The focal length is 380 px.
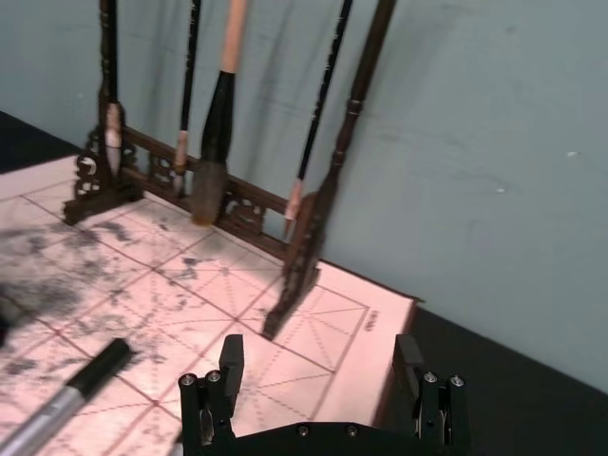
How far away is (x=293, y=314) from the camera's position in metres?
0.364

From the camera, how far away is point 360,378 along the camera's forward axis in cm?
31.4

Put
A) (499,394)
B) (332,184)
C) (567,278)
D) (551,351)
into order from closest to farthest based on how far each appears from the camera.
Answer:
1. (332,184)
2. (499,394)
3. (567,278)
4. (551,351)

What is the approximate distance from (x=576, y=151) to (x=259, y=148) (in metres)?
0.312

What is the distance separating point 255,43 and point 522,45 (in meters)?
0.253

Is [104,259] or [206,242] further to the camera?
[206,242]

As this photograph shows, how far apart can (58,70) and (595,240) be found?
681mm

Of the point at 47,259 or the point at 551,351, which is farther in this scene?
the point at 551,351

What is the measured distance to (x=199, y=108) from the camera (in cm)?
45.4

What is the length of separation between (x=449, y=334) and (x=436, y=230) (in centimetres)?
10.9

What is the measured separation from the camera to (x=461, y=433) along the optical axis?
0.117 metres

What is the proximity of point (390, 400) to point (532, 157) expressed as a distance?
0.248 meters

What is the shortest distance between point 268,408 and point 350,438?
193mm

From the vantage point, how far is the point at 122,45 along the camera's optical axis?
0.465 metres

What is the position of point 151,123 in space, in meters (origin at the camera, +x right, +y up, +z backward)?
(-0.198, 0.138, -0.491)

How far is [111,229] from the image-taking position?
0.407m

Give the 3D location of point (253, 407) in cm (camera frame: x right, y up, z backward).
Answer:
(-3.6, -13.1, -27.2)

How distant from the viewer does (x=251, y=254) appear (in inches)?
16.88

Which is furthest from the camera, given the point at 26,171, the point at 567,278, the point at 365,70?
the point at 26,171

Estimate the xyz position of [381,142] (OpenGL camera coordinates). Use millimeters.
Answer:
(82, 88, -384)

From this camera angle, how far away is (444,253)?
15.82 inches

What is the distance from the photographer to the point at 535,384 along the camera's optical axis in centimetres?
35.4

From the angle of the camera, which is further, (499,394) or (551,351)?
(551,351)
